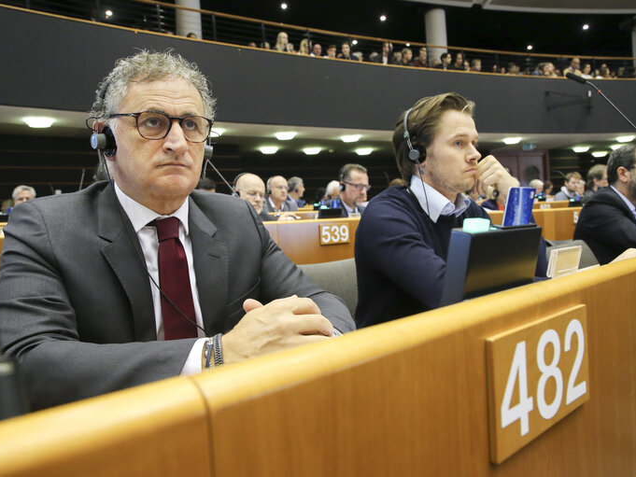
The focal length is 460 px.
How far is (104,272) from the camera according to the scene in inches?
39.2

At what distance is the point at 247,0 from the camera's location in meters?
11.0

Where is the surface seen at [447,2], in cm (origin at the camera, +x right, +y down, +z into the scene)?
(319, -582, 1130)

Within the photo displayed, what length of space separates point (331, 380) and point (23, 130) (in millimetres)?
9328

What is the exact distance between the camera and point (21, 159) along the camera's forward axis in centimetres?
844

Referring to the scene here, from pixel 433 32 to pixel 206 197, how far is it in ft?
39.0

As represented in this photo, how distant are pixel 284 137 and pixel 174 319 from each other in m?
8.49

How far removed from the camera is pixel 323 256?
3.07 m

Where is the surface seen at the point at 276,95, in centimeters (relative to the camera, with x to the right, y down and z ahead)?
(-71, -247, 790)

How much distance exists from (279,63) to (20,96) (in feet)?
13.1

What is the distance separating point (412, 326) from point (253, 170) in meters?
11.5

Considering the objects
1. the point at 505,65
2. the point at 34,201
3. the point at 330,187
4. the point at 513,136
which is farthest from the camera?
the point at 505,65

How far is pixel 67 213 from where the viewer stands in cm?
103

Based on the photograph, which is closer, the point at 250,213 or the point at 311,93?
the point at 250,213

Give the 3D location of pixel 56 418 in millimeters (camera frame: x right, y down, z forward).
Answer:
(-163, 112, 284)

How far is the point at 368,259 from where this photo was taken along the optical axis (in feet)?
4.83

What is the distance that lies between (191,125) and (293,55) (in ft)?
24.4

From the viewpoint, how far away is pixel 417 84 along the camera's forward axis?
364 inches

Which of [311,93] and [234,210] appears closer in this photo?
[234,210]

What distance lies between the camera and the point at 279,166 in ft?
39.4

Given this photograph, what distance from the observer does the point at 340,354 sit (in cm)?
40

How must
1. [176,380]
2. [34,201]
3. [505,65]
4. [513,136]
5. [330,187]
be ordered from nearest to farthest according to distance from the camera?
[176,380] < [34,201] < [330,187] < [513,136] < [505,65]

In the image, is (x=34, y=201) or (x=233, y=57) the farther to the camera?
(x=233, y=57)
